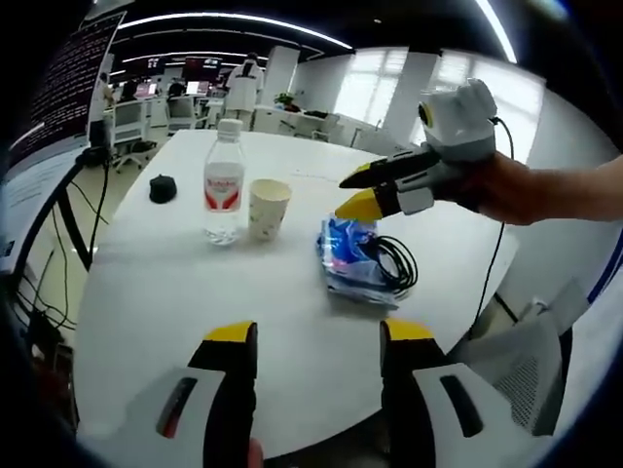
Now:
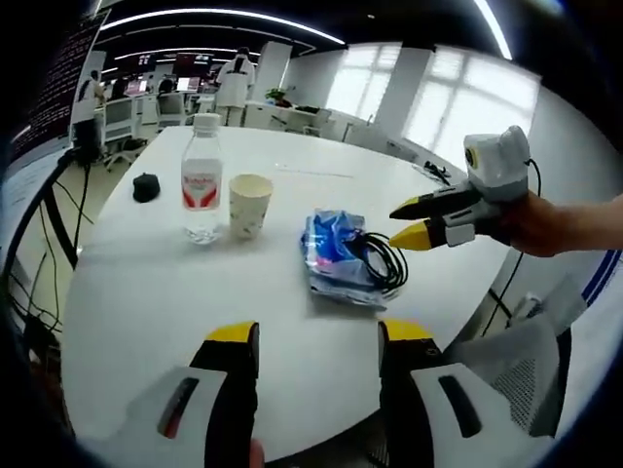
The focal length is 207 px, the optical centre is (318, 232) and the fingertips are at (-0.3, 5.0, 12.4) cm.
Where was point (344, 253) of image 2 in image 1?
[358, 254]
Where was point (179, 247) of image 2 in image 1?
[197, 247]
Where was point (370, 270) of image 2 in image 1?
[383, 271]
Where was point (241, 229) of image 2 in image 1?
[261, 231]
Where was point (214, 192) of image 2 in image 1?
[236, 195]
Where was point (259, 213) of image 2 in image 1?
[278, 216]
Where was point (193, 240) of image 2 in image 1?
[212, 241]
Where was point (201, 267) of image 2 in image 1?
[219, 267]
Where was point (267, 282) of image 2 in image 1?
[285, 281]
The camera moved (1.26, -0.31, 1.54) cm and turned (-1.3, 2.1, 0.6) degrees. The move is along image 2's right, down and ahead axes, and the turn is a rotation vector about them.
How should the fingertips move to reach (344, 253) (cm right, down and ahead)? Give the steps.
Same point in image 1: (358, 254)
Lens distortion: small
Without the rotation = (358, 254) rotated by (1.3, -2.1, -0.6) degrees = (350, 249)
Disparity in x = 350 - 344 = 6 px, too small to triangulate
Estimated depth ≈ 28.6 cm
Right of the camera = (x - centre x) * depth / focal length = (344 - 318) * 28.6 / 207 = 3.6 cm
Down from the camera = (y - centre y) * depth / focal length = (253 - 232) * 28.6 / 207 = 2.9 cm
Offset = (right, down, depth) - fingertips = (3.6, 2.9, 28.6) - (-0.3, 5.0, 12.4) = (3.9, -2.1, 16.2) cm
Between the fingers? no
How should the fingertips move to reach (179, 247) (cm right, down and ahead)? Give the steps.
Same point in image 1: (197, 247)
Lens distortion: too large to triangulate
Estimated depth ≈ 24.8 cm
Right of the camera ≈ -20.0 cm
Down from the camera ≈ 2.1 cm
Offset = (right, down, depth) - fingertips = (-20.0, 2.1, 24.8) - (-0.3, 5.0, 12.4) = (-19.7, -2.9, 12.4) cm
Between the fingers? no
